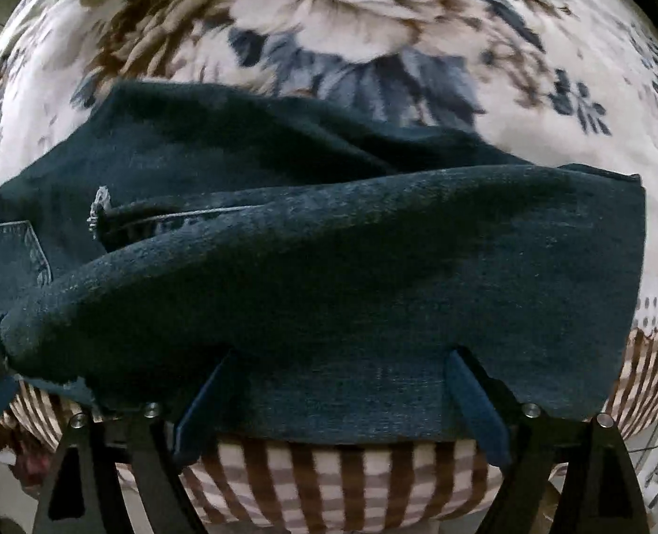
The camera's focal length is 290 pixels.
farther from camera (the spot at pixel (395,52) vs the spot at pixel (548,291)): the spot at pixel (395,52)
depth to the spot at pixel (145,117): 14.9 centimetres
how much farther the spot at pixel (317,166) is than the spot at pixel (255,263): 4.3 centimetres
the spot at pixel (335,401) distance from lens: 11.5 centimetres
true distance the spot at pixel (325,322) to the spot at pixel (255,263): 3.7 centimetres
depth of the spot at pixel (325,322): 11.4 centimetres
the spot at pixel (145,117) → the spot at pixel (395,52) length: 17.6 centimetres
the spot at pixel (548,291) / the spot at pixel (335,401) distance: 11.3 centimetres
